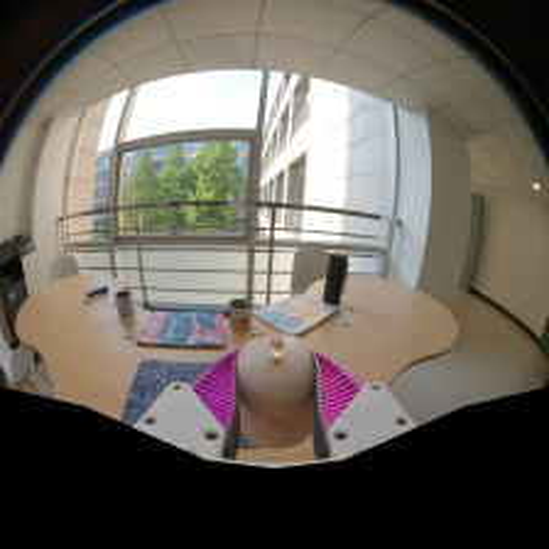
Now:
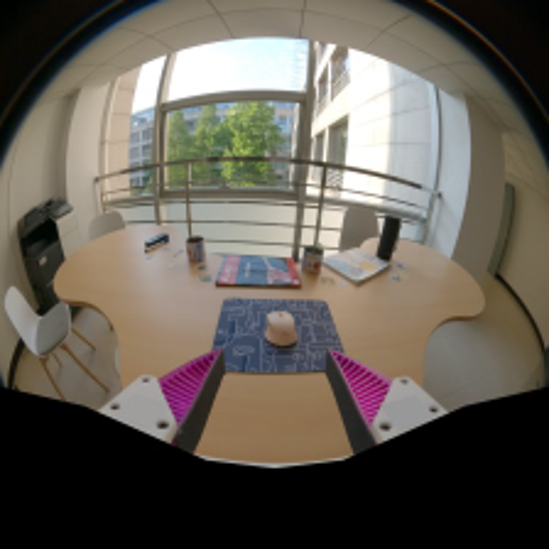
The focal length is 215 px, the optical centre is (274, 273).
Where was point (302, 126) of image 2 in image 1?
[251, 166]
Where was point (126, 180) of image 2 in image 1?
[89, 221]
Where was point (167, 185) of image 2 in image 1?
[121, 230]
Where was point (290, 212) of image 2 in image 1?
[241, 257]
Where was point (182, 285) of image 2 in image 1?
[108, 342]
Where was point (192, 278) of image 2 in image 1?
[119, 334]
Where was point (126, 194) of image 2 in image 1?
[87, 237]
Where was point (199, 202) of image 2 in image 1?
[151, 249]
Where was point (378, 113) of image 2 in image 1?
[333, 145]
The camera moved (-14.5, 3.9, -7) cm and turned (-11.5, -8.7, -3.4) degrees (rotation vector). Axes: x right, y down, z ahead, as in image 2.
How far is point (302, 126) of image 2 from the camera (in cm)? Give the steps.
In image 1: (251, 166)
Lens distortion: too large to triangulate
Depth by eye ≈ 166.2 cm
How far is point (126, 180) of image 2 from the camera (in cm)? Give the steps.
In image 1: (89, 221)
Lens distortion: too large to triangulate
Depth by eye ≈ 191.8 cm
